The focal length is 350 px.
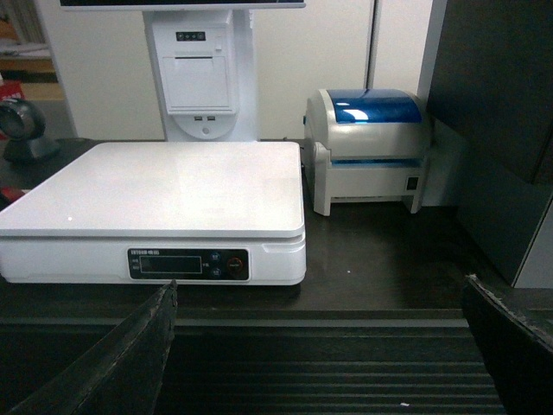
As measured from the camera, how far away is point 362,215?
562mm

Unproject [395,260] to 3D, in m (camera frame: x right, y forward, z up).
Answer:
(0.146, 0.462, -0.060)

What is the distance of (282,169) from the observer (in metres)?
0.505

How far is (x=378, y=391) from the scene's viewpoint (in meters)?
0.438

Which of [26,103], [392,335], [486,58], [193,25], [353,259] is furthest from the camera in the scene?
[26,103]

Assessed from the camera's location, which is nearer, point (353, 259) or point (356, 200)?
point (353, 259)

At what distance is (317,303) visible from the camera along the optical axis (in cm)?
39.5

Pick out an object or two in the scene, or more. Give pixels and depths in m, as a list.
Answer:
- blue lid [372, 147]: 0.502 m

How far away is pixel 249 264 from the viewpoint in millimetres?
377

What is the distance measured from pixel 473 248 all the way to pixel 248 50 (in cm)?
48.1

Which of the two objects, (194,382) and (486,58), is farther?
(194,382)

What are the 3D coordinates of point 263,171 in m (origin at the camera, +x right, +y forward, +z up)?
(-0.029, 0.499, 0.062)

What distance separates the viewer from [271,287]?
1.366ft

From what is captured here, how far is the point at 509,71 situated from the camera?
315 mm

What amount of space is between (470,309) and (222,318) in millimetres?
328

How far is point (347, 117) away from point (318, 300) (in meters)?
0.262

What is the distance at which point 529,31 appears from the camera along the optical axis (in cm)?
29.1

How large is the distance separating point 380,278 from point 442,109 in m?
0.239
